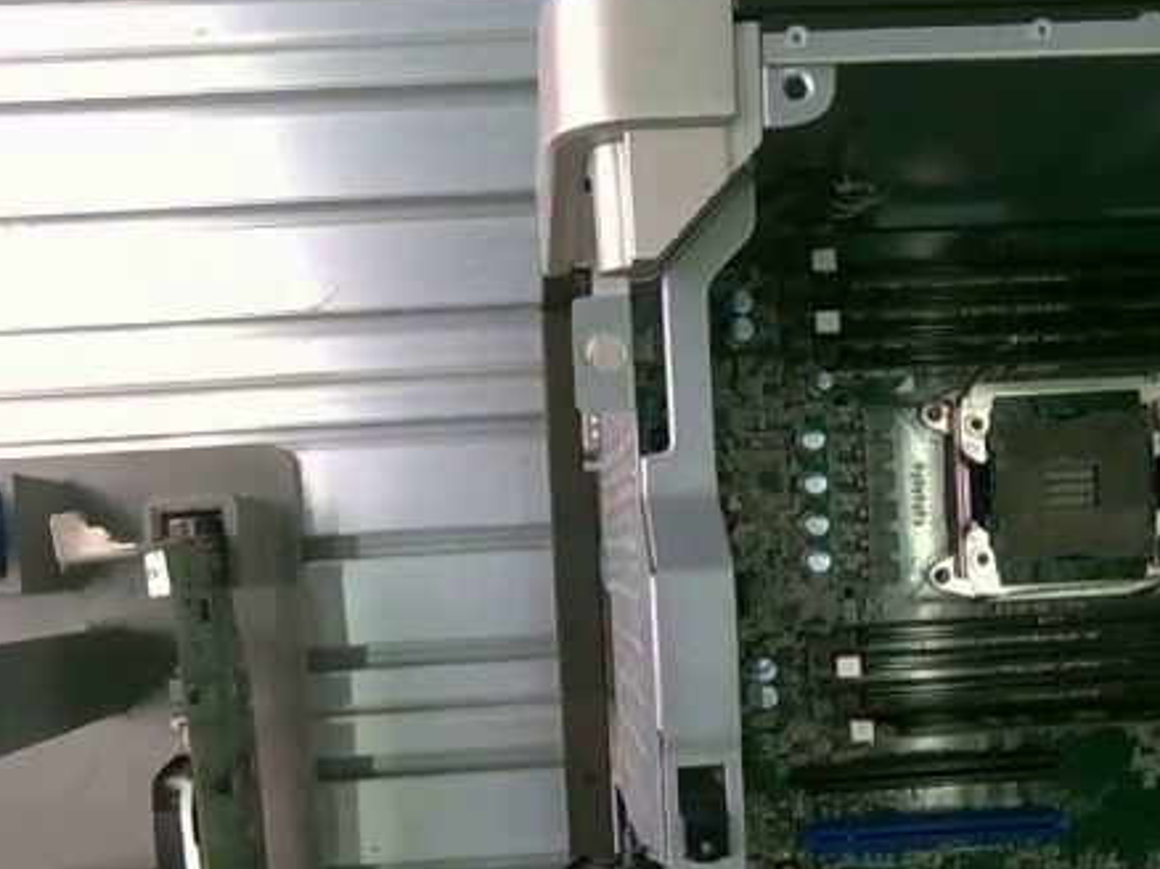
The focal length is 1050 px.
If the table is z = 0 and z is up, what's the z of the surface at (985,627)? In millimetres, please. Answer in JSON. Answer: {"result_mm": 17}
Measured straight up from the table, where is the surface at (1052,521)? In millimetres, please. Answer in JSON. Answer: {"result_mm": 17}
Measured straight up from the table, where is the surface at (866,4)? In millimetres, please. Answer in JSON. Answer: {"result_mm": 166}
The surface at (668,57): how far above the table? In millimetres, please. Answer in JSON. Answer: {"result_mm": 167}
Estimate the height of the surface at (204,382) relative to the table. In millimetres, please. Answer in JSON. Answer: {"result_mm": 0}
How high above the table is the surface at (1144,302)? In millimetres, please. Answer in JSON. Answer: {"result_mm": 18}
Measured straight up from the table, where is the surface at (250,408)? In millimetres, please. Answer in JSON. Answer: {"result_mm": 0}
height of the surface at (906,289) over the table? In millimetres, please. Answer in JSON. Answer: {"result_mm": 19}
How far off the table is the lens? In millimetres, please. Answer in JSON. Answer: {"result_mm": 375}
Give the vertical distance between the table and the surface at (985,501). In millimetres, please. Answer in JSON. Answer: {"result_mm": 18}
